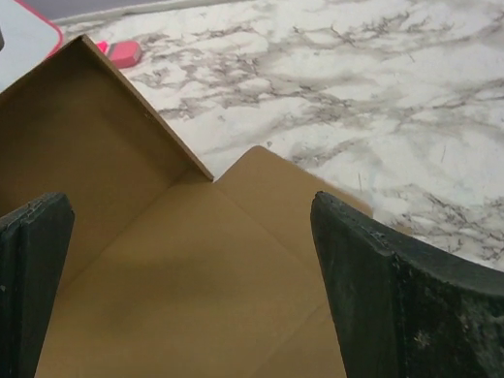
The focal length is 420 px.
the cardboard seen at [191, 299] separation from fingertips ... 0.255 m
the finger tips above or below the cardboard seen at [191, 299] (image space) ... above
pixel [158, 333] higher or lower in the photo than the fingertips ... lower
